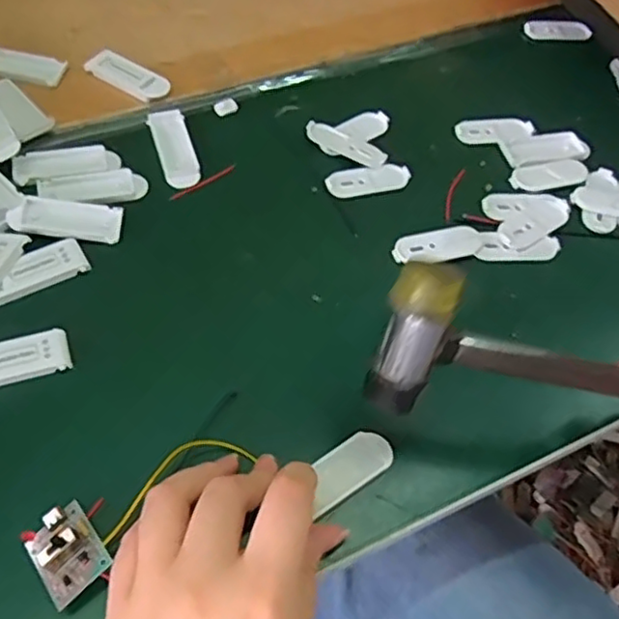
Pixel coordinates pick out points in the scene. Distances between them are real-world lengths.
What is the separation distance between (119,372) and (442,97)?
276 millimetres

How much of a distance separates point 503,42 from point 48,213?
343 millimetres

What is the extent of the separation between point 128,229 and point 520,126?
0.25m

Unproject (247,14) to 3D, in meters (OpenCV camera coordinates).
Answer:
(-0.044, -0.208, 0.463)

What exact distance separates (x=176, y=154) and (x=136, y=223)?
5.6 cm

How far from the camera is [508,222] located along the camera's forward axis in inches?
14.96

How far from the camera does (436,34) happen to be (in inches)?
18.41

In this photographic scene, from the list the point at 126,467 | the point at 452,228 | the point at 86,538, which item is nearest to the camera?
the point at 86,538

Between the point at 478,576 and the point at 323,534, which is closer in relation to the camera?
the point at 323,534

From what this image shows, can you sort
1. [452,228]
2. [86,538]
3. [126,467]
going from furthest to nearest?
[452,228] > [126,467] > [86,538]

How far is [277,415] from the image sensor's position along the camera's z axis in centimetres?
33.0

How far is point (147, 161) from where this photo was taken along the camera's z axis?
376 millimetres

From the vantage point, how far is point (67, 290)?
0.32 m

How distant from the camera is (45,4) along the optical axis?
17.56 inches

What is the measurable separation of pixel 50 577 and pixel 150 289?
14.7 cm

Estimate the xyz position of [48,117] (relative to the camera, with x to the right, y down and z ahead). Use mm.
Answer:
(-151, -111, 373)

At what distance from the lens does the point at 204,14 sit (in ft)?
1.50

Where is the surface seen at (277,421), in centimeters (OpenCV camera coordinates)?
(-1.6, 5.7, 32.9)

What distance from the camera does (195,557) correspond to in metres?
0.22

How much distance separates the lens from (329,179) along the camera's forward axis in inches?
15.06

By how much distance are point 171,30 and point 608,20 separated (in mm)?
287

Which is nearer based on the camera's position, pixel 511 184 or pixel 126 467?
pixel 126 467
